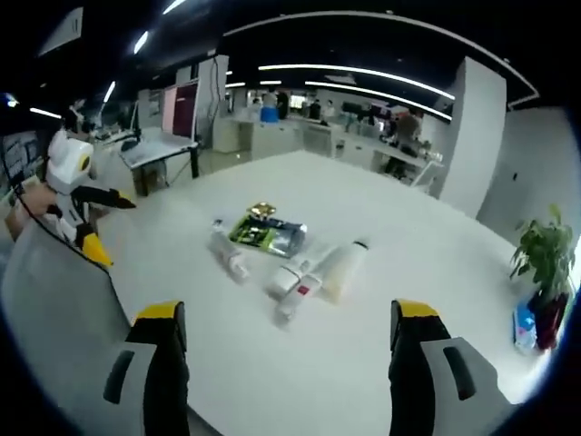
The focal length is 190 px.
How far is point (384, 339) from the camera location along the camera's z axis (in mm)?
231

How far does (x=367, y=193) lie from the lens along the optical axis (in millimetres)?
717

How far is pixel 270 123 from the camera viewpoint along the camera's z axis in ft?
9.244

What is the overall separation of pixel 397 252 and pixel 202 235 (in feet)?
1.515

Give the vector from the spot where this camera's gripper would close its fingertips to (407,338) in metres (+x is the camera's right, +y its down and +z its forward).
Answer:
(0.041, -0.003, -0.067)

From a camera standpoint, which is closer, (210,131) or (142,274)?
(142,274)

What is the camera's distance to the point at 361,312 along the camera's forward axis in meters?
0.276

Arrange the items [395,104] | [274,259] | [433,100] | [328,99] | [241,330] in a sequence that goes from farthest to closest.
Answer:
1. [328,99]
2. [395,104]
3. [433,100]
4. [274,259]
5. [241,330]

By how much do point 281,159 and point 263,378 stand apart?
0.961 m

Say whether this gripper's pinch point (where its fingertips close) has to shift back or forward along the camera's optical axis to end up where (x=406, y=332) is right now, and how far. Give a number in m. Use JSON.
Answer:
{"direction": "back", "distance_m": 0.063}

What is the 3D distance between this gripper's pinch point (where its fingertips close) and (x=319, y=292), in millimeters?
199

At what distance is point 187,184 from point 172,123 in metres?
0.302

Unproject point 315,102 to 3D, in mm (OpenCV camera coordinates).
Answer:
(686, -2915, 4143)

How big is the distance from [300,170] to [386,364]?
796 millimetres

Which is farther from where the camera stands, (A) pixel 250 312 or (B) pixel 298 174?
(B) pixel 298 174

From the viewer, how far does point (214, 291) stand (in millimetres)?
285

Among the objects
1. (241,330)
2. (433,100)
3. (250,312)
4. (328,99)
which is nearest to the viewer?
(241,330)

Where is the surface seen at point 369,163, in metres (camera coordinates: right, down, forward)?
(1.004, -0.676, 2.145)

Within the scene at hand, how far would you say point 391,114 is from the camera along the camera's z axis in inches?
136.57

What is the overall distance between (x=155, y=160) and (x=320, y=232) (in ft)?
1.813

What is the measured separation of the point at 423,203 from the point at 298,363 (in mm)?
862

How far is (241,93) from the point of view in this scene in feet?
13.397

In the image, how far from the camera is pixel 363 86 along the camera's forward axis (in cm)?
343.3

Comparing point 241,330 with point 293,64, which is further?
point 293,64

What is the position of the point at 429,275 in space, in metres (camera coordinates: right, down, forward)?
(0.337, 0.134, 0.353)

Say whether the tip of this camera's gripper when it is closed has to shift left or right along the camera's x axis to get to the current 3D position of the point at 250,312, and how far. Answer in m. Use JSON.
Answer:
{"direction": "left", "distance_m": 0.068}

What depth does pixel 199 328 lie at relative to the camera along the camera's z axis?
0.223m
